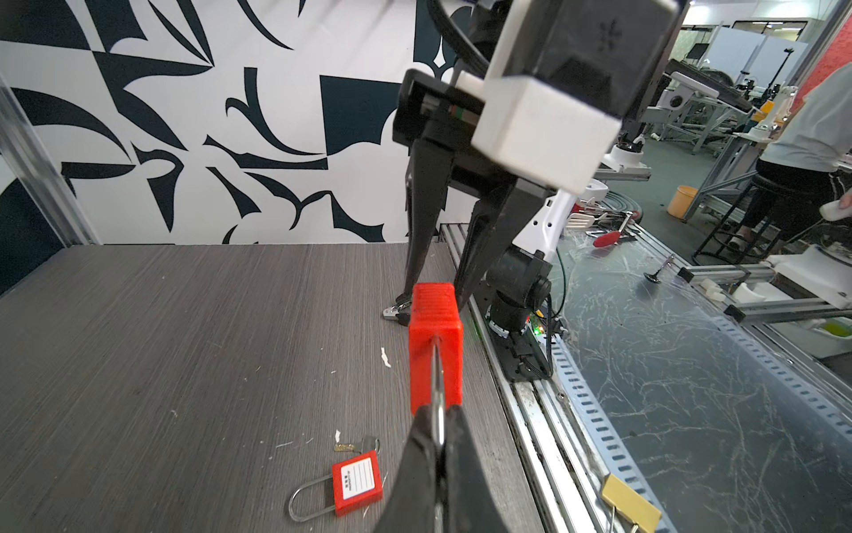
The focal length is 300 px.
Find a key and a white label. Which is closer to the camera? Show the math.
Key: at (368, 443), depth ≈ 34.4 cm
White label: at (356, 474), depth ≈ 30.3 cm
Comparison: 30.3 < 34.4
Answer: white label
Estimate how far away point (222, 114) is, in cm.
53.5
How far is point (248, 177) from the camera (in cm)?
60.1
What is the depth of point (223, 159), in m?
0.57
